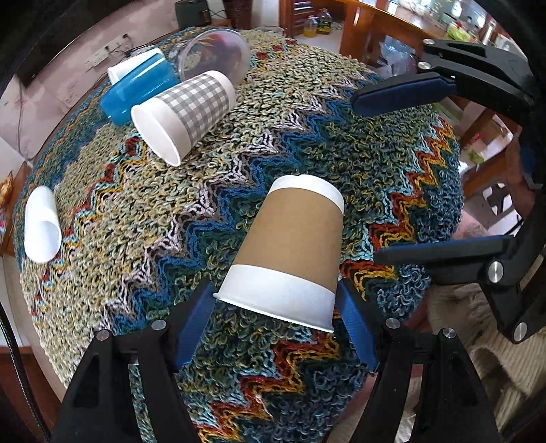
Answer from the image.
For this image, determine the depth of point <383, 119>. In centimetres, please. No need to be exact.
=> about 21 cm
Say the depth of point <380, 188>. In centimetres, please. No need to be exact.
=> about 18 cm
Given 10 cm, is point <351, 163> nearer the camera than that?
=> no
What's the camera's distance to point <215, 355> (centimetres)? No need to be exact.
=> about 15 cm
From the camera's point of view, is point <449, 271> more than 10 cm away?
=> no
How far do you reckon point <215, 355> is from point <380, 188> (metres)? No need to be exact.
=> about 0.21 m
